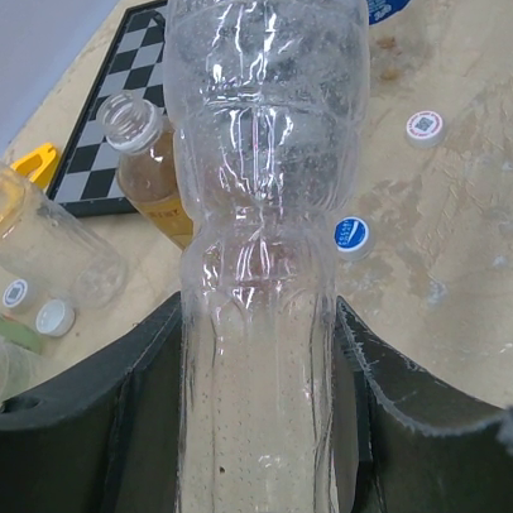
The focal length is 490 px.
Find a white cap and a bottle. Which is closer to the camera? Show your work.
White cap: pixel (425, 126), depth: about 38.9 cm
Bottle: pixel (135, 126), depth: about 25.0 cm
Depths: 25.0 < 38.9
Answer: bottle
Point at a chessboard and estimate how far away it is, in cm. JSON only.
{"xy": [82, 186], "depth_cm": 49.3}
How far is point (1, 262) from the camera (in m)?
0.360
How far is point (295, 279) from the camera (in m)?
0.105
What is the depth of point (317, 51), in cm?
11.6
